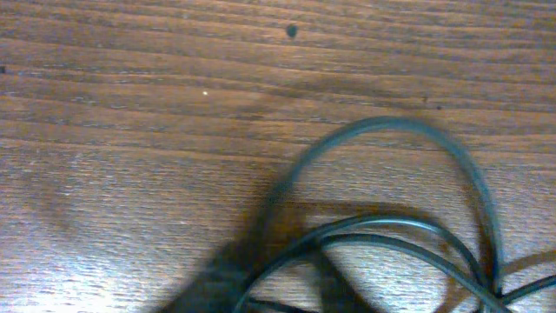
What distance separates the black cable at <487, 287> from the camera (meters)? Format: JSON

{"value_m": 0.108}

